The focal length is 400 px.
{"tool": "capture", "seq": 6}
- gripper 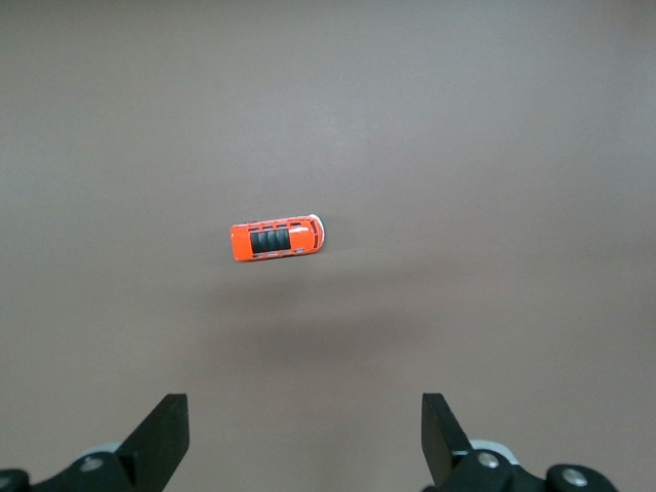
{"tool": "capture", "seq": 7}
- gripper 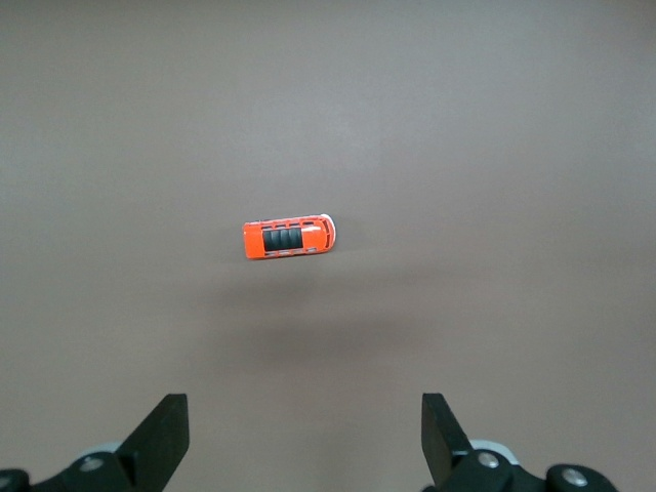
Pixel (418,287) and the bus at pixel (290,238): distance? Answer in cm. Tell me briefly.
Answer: Best guess: 20.3 cm.
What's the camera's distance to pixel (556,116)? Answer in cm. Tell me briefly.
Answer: Looks like 54.1 cm.
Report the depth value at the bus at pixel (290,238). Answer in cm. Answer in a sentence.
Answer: The bus at pixel (290,238) sits about 51.2 cm away.
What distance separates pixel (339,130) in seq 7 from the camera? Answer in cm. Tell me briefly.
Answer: About 54.3 cm.
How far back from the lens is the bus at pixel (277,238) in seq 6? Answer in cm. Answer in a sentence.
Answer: That's 50.9 cm.
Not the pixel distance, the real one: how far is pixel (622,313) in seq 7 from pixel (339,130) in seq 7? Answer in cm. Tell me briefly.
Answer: ~49.5 cm
